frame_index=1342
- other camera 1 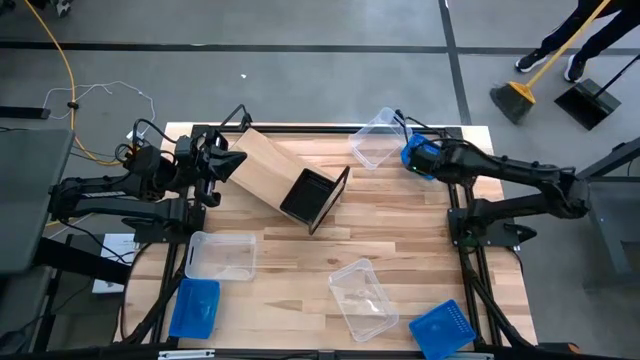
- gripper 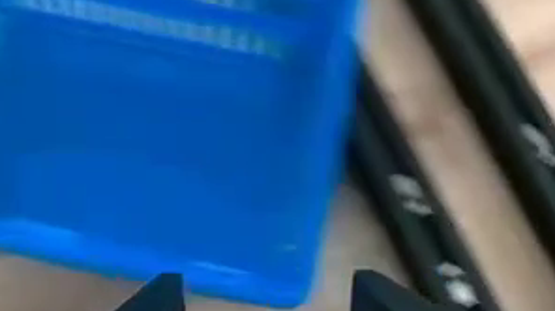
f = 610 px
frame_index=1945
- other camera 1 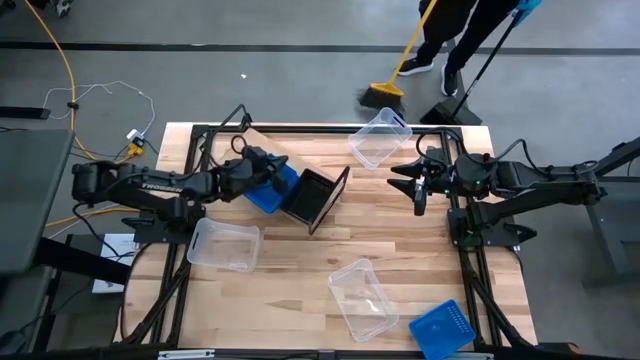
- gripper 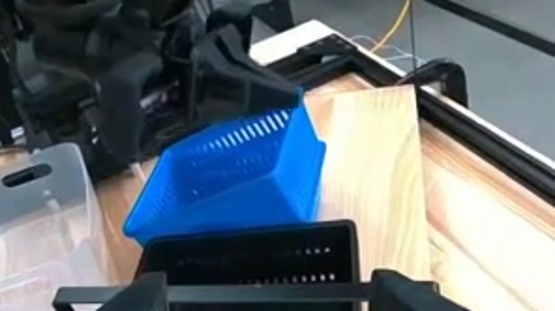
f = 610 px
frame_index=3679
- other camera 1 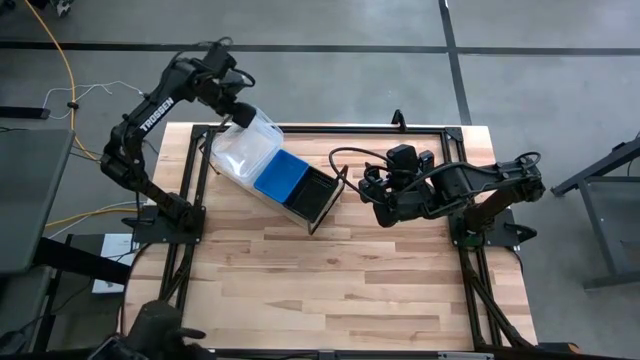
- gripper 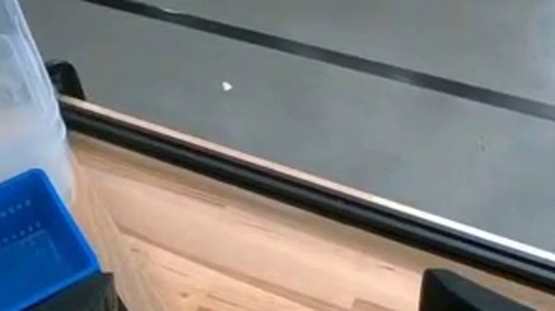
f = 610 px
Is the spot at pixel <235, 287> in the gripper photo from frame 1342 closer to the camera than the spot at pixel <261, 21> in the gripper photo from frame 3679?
yes
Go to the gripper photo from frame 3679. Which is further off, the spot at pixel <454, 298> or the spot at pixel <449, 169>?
spot at pixel <449, 169>
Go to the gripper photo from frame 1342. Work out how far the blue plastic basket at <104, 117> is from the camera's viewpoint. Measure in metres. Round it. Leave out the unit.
0.25
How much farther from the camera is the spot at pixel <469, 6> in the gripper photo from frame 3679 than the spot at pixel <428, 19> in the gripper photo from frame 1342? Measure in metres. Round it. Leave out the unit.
2.25
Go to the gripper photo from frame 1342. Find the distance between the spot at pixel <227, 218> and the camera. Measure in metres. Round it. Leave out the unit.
0.24
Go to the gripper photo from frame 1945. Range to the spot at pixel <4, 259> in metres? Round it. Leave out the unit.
0.64
